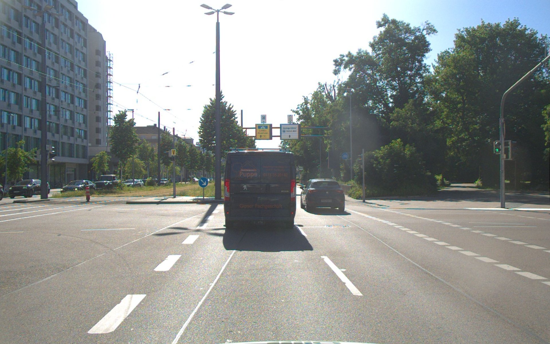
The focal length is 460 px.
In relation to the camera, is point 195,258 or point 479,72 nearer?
point 195,258

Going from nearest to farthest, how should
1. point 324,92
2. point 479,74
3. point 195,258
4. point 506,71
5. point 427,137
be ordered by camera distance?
point 195,258 → point 427,137 → point 506,71 → point 479,74 → point 324,92

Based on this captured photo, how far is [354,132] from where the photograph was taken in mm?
44099

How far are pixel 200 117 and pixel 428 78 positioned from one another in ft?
89.3

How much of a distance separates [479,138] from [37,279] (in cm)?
5626

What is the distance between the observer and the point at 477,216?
16727 millimetres

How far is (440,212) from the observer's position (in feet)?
62.8

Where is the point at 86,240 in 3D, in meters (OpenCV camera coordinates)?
(-4.42, 1.55, 10.56)

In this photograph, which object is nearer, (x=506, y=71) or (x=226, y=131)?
(x=226, y=131)

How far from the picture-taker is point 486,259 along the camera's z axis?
8.44 meters

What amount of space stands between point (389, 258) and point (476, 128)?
51.6 meters

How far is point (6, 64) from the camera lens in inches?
2469

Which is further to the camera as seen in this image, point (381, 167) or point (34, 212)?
point (381, 167)

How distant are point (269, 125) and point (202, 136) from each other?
1691 centimetres

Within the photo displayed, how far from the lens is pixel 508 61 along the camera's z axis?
1961 inches

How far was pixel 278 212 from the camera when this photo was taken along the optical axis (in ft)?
41.0

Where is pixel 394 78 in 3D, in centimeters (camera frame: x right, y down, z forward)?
(1273, -966, 5146)

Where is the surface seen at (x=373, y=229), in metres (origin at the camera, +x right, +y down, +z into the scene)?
(2.65, 1.62, 13.10)

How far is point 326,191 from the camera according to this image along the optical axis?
19.9 meters

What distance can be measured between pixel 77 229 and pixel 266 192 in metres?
5.38

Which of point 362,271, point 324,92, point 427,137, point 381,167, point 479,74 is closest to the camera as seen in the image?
point 362,271

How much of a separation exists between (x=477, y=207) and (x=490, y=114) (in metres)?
34.7

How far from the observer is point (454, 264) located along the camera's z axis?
7.94 m
